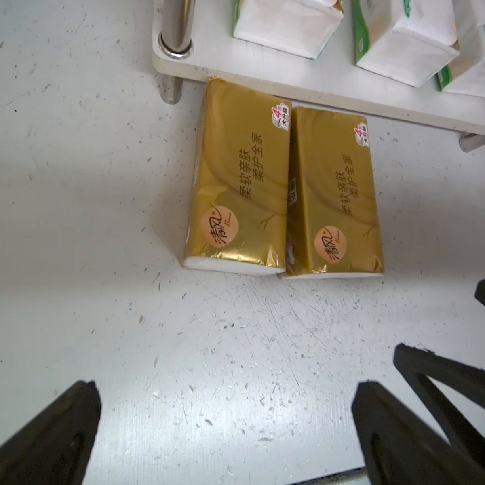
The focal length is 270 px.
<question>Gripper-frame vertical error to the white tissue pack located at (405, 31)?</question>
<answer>Up 139 millimetres.</answer>
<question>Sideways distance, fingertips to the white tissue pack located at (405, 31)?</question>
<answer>Right 169 millimetres.</answer>
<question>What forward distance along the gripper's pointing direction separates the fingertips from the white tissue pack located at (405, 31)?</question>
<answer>250 millimetres.</answer>
